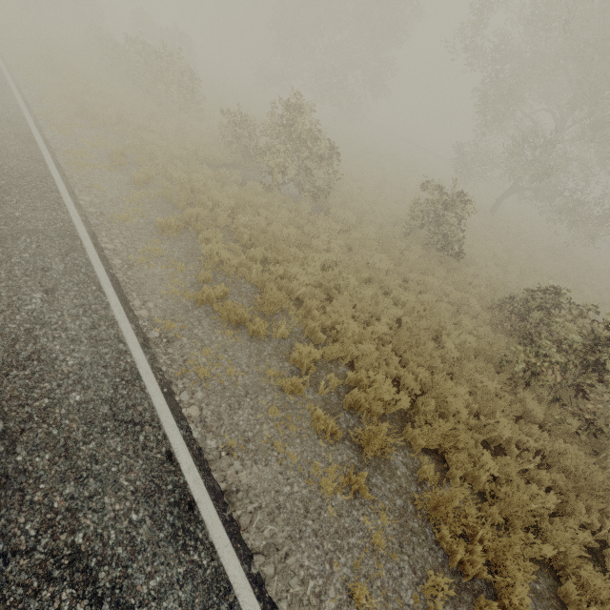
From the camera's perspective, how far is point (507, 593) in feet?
13.1

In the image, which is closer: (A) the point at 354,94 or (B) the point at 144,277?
(B) the point at 144,277

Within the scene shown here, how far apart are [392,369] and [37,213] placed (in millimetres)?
8756

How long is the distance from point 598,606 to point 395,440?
336cm

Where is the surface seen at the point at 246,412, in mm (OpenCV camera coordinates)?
(-969, 1773, 5043)

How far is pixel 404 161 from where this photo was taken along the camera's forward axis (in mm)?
28469

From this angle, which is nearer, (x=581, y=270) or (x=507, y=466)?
(x=507, y=466)

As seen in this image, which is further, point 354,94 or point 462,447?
point 354,94

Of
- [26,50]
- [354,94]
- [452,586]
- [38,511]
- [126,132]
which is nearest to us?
[38,511]

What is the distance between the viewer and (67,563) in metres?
2.99

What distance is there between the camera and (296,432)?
5062mm

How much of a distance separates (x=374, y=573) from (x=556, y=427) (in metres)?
6.03

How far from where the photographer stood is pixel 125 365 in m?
4.80

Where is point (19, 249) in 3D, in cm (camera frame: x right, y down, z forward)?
(-548, -107, 586)

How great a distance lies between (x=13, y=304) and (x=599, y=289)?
79.2 feet

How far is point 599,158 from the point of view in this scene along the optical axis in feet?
63.9

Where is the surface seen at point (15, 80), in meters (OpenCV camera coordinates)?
(-12.62, -9.79, 13.30)

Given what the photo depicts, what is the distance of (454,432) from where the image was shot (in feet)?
18.7

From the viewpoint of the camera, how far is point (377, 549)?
13.6 feet

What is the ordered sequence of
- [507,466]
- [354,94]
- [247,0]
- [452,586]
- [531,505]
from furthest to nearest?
[247,0] → [354,94] → [507,466] → [531,505] → [452,586]

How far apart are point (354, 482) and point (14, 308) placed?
19.7 feet

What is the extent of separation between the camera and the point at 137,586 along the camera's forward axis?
9.96 ft

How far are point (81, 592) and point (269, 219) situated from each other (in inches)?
385
